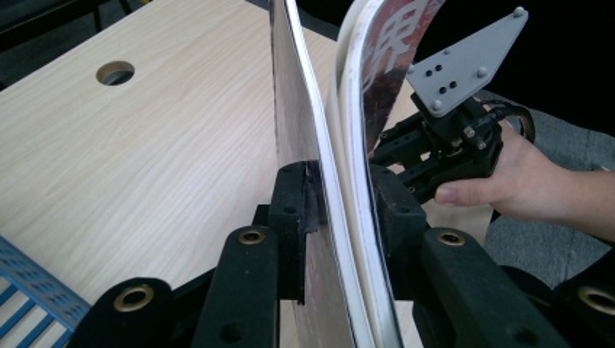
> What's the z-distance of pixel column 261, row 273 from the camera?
Looks like 6.2 centimeters.
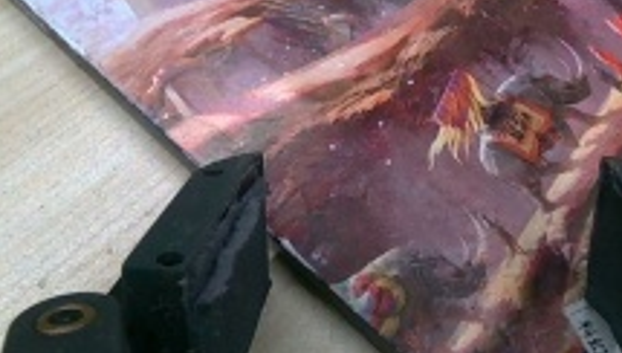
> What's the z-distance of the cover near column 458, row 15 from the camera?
Looks like 13.5 centimeters.
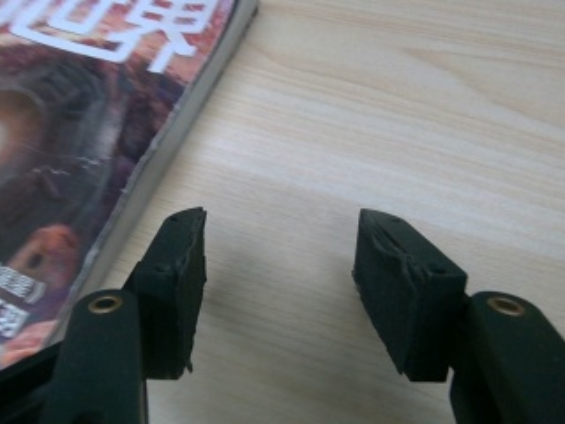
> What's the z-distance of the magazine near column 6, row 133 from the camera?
Looks like 12.7 centimeters.
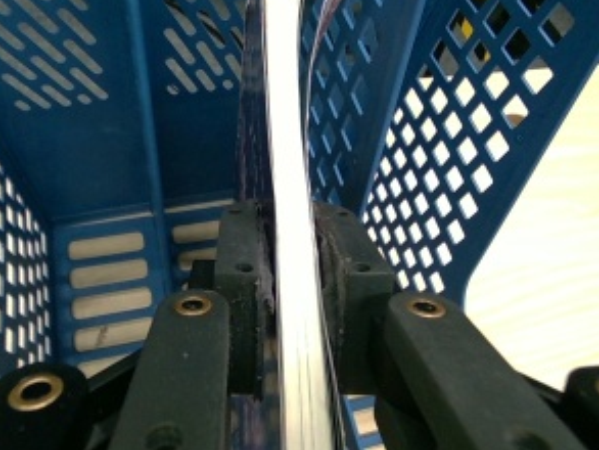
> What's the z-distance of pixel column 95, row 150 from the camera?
Looks like 27.3 centimeters.
